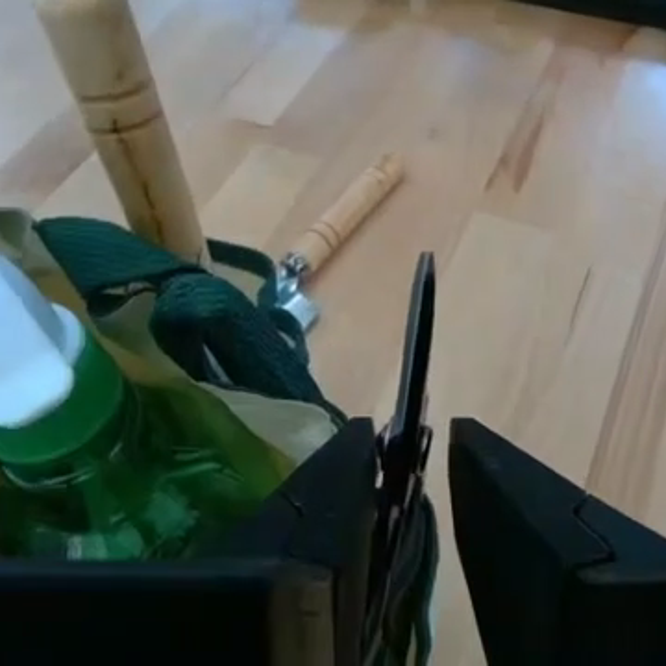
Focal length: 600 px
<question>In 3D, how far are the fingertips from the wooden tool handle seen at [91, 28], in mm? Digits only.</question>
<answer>100</answer>
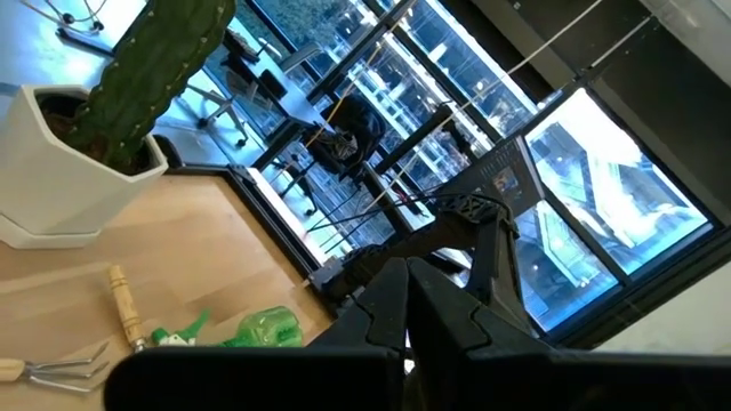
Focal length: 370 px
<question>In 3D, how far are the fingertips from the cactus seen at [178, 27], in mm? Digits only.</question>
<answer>358</answer>
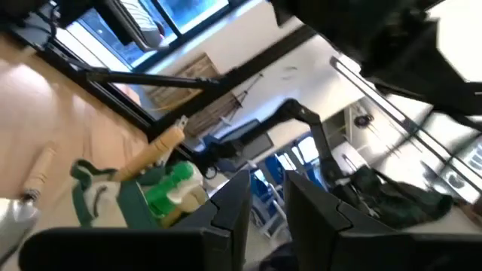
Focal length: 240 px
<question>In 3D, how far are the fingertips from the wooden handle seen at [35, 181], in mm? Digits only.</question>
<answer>317</answer>
